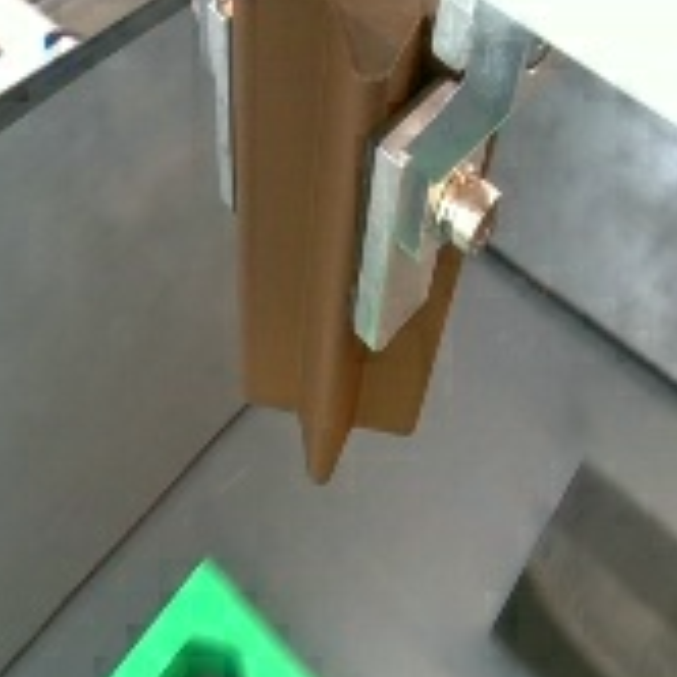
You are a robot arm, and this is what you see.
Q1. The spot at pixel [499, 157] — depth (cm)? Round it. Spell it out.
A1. fifty-eight centimetres

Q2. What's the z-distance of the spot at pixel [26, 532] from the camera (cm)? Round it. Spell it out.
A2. thirty-eight centimetres

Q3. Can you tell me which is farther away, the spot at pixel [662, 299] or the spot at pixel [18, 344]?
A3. the spot at pixel [662, 299]

